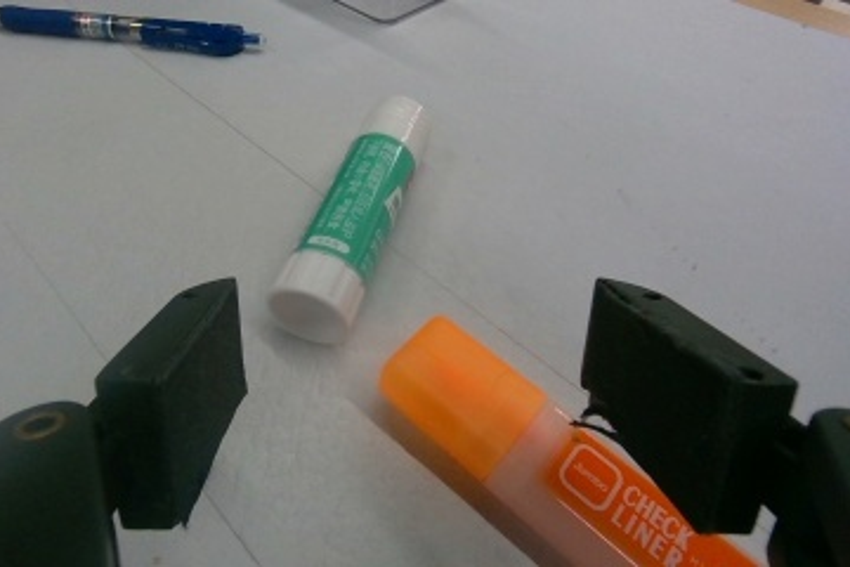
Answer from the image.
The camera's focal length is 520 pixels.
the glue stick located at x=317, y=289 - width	0.8 in
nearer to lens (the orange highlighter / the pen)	the orange highlighter
